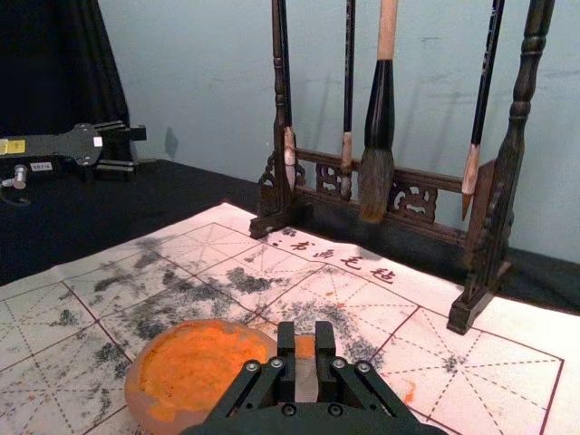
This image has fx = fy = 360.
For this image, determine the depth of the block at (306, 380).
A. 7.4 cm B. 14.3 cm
B
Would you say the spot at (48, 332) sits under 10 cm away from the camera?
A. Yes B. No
B
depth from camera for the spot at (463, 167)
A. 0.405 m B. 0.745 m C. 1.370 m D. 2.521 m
A
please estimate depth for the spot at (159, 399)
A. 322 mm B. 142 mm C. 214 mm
C
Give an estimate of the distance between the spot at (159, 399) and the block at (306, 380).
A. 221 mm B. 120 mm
B
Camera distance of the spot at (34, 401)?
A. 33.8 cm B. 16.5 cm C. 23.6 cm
C
